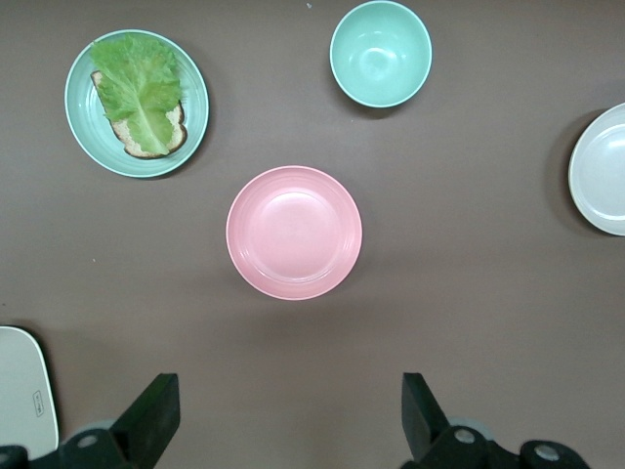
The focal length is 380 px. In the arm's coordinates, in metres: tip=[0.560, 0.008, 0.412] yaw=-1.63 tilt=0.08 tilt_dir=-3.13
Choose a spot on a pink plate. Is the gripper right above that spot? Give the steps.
Pink plate: pixel (294, 229)
Where the gripper would land: (307, 235)
Error right in the picture ≈ -0.019 m
Error up in the picture ≈ 0.010 m
Picture right, in the arm's axes = (cos(yaw), sin(yaw)) = (cos(-1.63), sin(-1.63)) = (-0.059, -0.998)
Picture up, in the arm's axes = (-sin(yaw), cos(yaw)) = (0.998, -0.059)
Move = error right × picture right + error up × picture up = -0.019 × (-0.059, -0.998) + 0.010 × (0.998, -0.059) = (0.011, 0.018) m
New position = tip + move = (0.560, 0.008) + (0.011, 0.018) = (0.571, 0.026) m
Distance to move = √(0.011² + 0.018²) = 0.021 m
Lined up (within 0.02 m)? 0.021 ≥ 0.02, so no
